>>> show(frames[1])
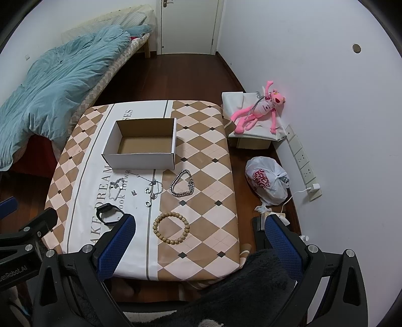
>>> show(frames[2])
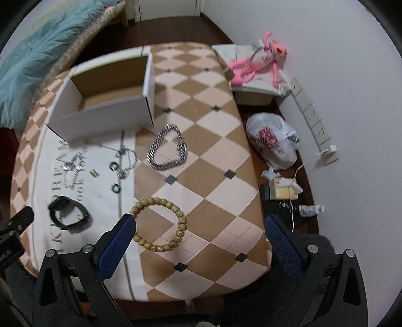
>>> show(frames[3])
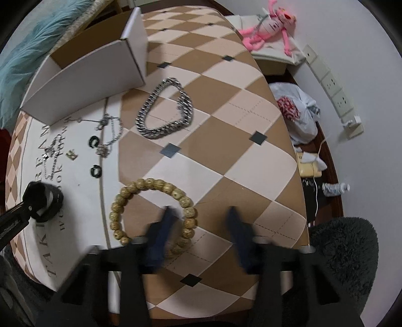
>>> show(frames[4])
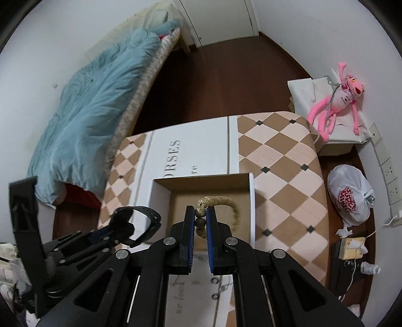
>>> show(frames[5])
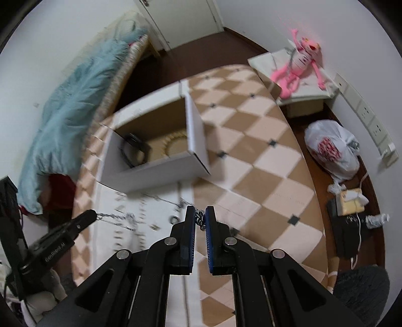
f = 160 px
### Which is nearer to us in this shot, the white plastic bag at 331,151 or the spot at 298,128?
the white plastic bag at 331,151

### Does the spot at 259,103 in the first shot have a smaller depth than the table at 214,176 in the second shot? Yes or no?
no

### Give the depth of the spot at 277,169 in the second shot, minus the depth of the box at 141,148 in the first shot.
282 millimetres

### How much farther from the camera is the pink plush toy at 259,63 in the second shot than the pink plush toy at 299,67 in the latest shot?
116 millimetres

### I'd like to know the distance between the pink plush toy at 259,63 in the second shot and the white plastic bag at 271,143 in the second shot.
about 456 millimetres

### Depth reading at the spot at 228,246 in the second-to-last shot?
about 74 millimetres

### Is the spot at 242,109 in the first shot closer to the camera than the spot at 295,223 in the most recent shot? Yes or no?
no

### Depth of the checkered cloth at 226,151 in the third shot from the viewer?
about 136 millimetres

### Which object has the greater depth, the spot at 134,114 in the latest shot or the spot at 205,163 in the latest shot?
the spot at 134,114 in the latest shot

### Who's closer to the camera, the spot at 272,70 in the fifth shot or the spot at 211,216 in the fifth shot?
the spot at 211,216 in the fifth shot

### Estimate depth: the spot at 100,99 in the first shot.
about 1210 millimetres

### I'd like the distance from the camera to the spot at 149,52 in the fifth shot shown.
about 1720 millimetres

